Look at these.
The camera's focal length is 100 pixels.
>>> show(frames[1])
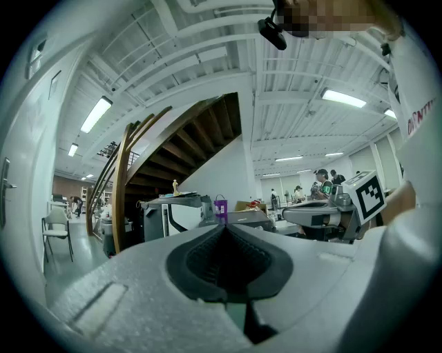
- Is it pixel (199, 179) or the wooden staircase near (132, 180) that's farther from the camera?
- pixel (199, 179)
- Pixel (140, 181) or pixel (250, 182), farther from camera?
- pixel (250, 182)
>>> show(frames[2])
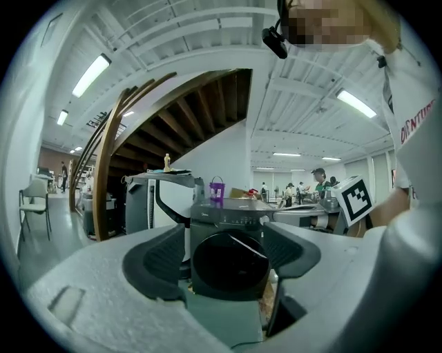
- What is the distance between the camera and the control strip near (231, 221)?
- around 2.0 ft
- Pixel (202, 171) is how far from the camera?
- around 7.0 ft
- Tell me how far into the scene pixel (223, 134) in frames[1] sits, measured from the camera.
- around 7.3 ft
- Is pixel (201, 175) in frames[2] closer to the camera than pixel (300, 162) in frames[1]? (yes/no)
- yes
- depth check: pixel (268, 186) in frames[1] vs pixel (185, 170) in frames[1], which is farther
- pixel (268, 186) in frames[1]
